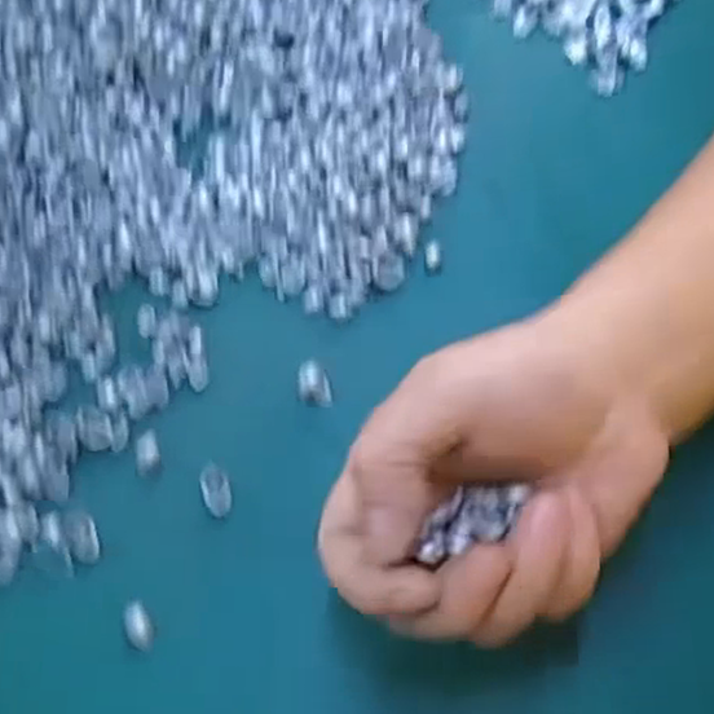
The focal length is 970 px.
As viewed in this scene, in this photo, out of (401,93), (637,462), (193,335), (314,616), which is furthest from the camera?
(401,93)

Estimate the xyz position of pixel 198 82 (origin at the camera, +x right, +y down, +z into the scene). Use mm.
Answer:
(-71, -122, 435)

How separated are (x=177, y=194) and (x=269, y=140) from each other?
45mm

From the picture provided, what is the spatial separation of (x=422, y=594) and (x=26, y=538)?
0.158 metres

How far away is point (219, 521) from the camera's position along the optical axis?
338mm

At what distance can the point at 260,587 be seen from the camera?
33.2 centimetres

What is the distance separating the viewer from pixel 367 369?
0.368 meters

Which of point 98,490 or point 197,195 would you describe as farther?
point 197,195

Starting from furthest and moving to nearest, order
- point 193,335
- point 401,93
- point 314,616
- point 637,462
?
point 401,93 → point 193,335 → point 314,616 → point 637,462

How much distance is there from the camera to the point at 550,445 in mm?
272

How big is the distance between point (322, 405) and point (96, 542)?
9.5 cm

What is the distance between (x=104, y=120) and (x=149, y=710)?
23.7 cm

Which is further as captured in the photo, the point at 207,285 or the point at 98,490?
the point at 207,285

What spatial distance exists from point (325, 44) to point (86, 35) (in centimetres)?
10.3

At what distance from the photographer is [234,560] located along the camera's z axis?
1.094 feet

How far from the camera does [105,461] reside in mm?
352

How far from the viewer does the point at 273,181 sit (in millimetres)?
400

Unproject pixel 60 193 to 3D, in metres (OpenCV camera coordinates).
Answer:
(-0.121, -0.067, 0.394)

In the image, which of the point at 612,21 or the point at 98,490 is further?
the point at 612,21

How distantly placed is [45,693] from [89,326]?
0.460 feet

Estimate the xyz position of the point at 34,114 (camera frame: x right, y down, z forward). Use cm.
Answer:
(-13.1, -9.8, 39.3)

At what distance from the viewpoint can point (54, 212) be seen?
0.393 meters

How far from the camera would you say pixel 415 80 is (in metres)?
0.423
